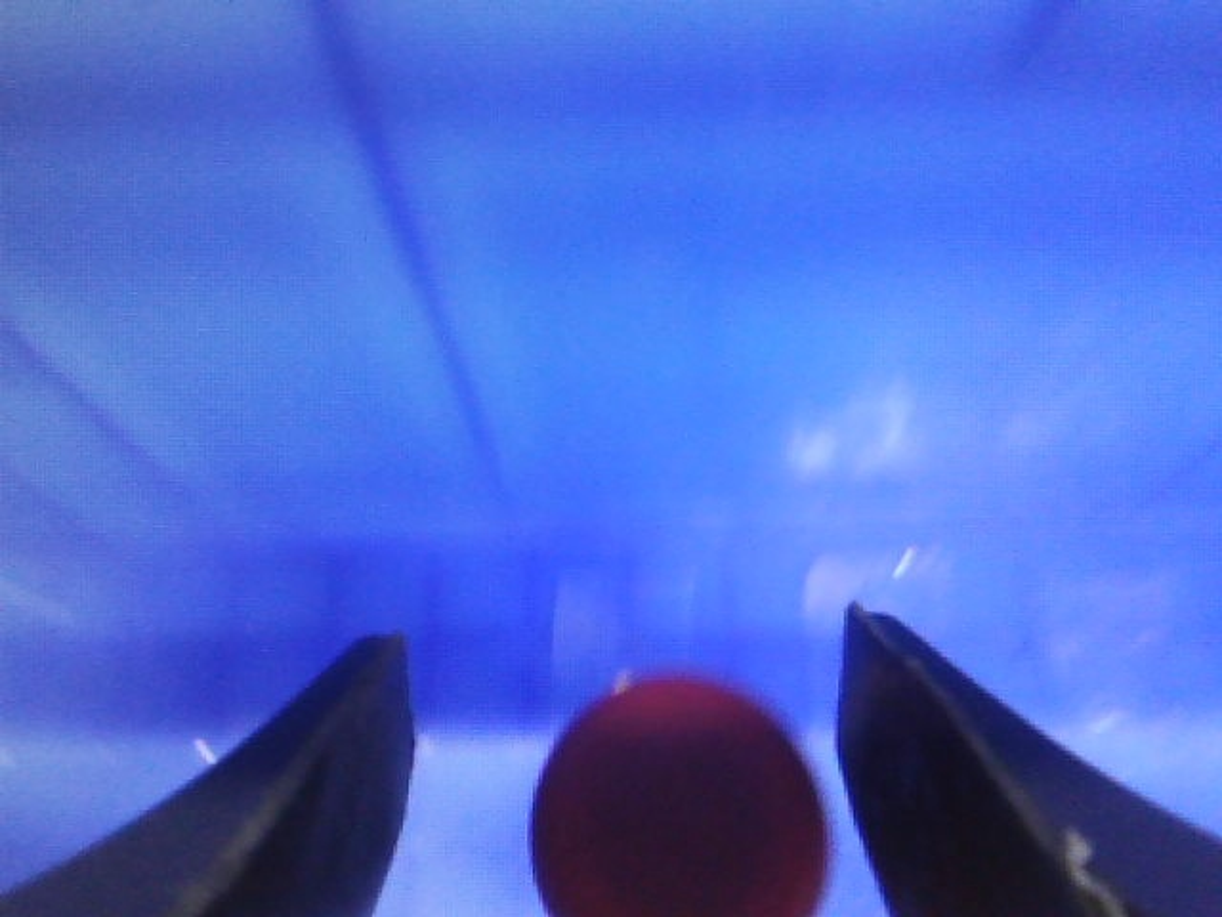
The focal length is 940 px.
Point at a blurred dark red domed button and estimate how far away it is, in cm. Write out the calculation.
Location: (682, 799)
Edges: (533, 795), (820, 795)
Apparent size = 820 - 533 = 287 px
Actual size: about 3.8 cm
Distance from the camera = focal length * actual size / apparent size = 940 * 3.8 / 287 = 12.4 cm
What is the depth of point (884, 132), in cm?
11.2
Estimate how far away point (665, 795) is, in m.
0.12
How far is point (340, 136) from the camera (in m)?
0.11
